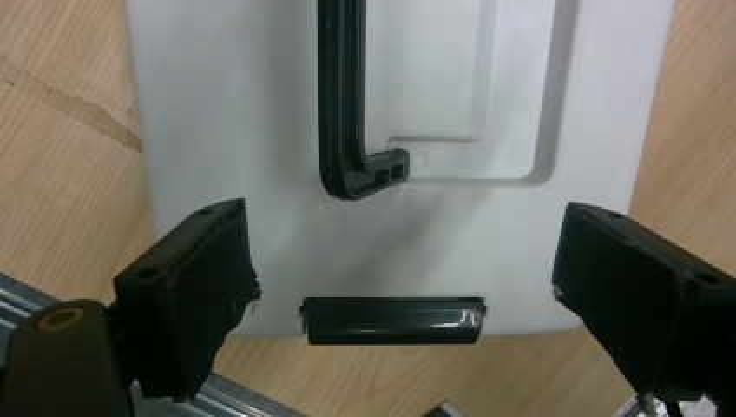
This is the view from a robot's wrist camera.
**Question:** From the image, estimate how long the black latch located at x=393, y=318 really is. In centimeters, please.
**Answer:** 6.8

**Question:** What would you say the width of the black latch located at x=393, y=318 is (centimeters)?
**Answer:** 1.9

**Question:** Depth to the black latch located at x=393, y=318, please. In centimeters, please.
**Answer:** 14.4

